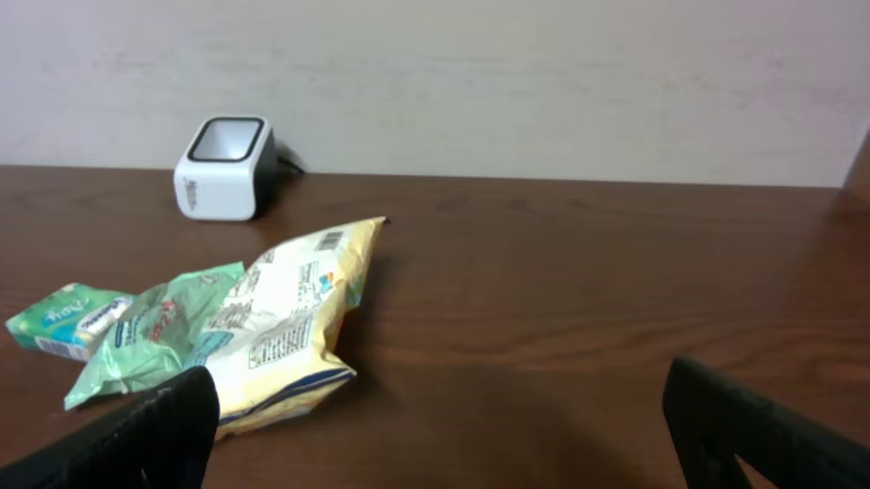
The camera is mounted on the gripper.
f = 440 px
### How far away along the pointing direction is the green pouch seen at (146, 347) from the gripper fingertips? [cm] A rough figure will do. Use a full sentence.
Along where the gripper points, the separation between its tips and the green pouch seen at (146, 347) is 15 cm.

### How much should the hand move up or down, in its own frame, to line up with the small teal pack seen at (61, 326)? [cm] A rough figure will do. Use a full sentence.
The up/down offset of the small teal pack seen at (61, 326) from the tool axis, in gripper coordinates, is 11 cm down.

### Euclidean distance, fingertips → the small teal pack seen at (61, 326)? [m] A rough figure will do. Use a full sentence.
Distance from the claw tips to the small teal pack seen at (61, 326) is estimated at 0.34 m.

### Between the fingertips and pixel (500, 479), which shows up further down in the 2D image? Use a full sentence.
In the 2D image, pixel (500, 479) appears further down.

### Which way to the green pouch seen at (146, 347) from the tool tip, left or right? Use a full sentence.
The green pouch seen at (146, 347) lies to the gripper's left.

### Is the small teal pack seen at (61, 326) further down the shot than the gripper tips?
No.

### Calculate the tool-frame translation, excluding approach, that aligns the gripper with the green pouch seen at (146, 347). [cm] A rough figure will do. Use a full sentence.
The alignment correction needed for the green pouch seen at (146, 347) in the end effector's frame is 18 cm left and 10 cm down.

